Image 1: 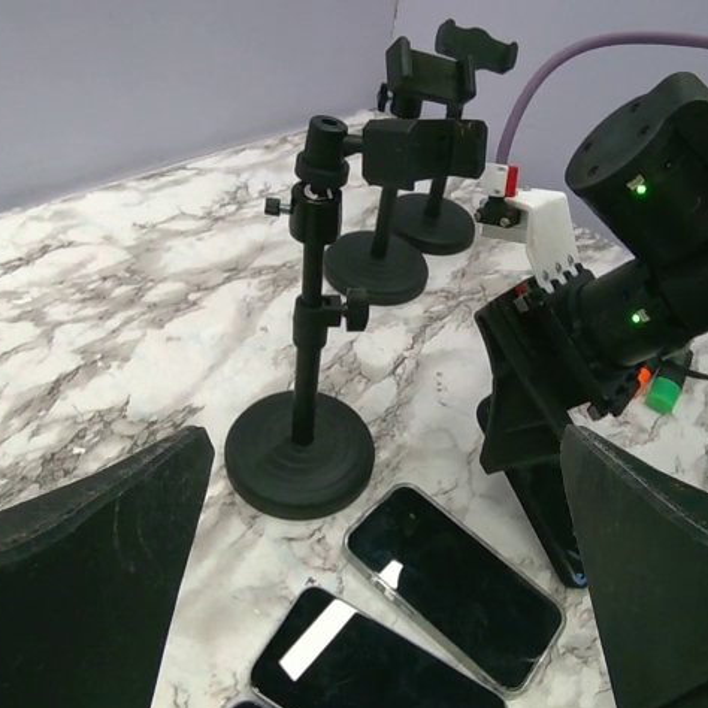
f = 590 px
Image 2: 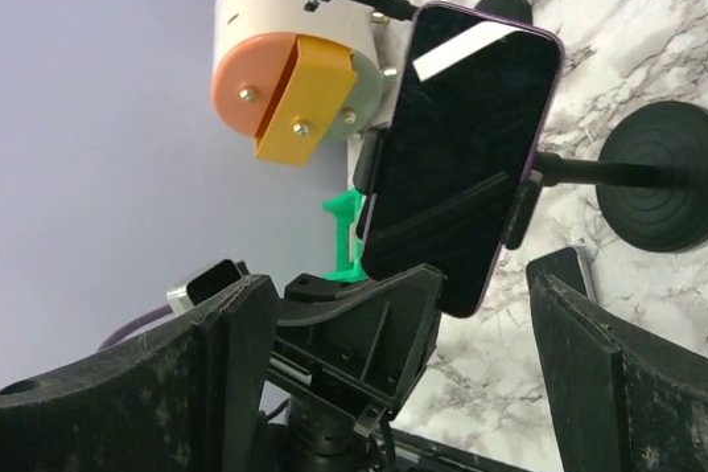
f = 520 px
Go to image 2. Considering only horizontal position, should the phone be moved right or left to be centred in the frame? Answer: Left.
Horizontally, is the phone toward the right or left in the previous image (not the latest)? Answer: Right.
